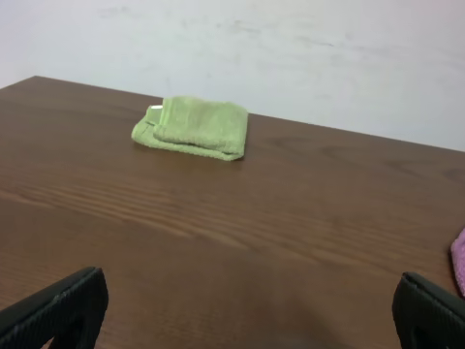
the cloth at pixel <198, 126> distance from fingertips = 41 cm
